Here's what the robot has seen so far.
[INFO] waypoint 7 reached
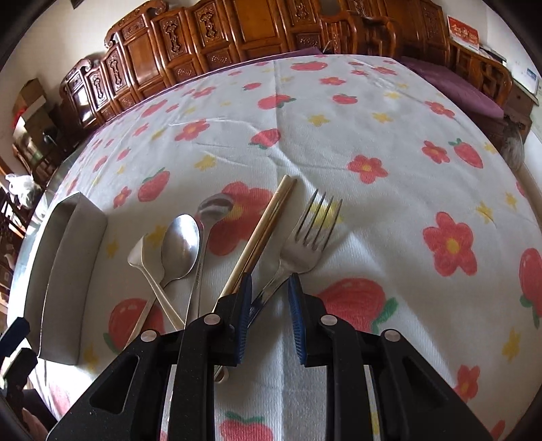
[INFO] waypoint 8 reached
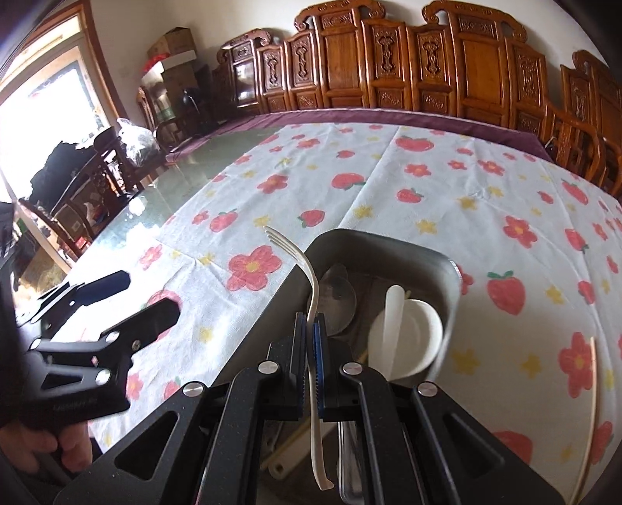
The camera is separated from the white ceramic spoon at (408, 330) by 15.8 cm.
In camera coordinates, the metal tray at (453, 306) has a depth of 14.0 cm.
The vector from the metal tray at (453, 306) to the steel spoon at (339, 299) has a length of 9.1 cm.
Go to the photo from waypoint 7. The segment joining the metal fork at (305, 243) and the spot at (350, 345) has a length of 8.5 cm.
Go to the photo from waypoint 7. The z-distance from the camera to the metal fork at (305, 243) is 14.2 cm.
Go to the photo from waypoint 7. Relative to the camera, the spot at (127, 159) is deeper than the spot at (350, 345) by 21.8 cm.
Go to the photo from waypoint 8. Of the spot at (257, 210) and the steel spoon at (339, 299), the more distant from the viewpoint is the spot at (257, 210).
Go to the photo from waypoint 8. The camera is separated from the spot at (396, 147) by 40.2 cm.
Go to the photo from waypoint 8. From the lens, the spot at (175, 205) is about 44.5 cm away.
